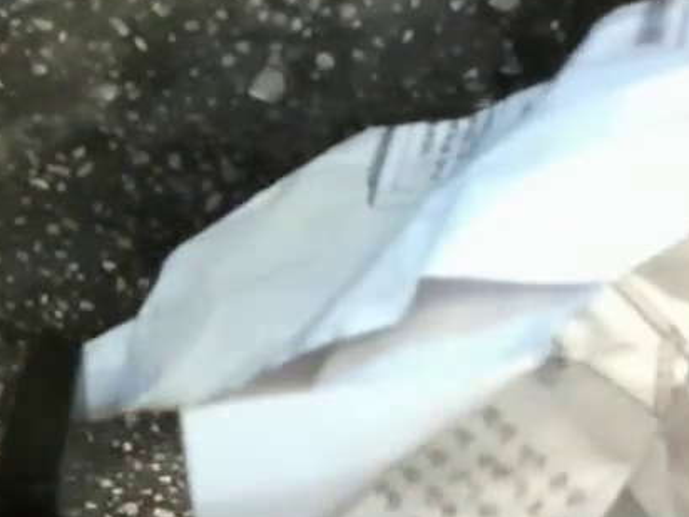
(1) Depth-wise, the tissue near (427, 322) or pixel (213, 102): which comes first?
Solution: The tissue near (427, 322)
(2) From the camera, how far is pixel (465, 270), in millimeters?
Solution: About 132 mm
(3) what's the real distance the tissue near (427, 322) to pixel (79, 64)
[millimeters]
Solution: About 57 mm
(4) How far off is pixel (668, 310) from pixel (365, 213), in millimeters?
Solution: About 36 mm
